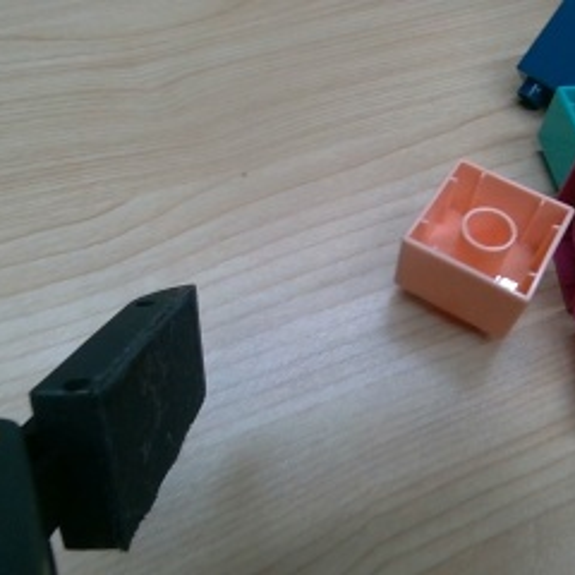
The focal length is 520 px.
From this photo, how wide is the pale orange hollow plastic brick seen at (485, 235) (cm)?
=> About 3.1 centimeters.
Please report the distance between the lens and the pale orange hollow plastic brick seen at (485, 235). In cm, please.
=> 13.3 centimeters or so.
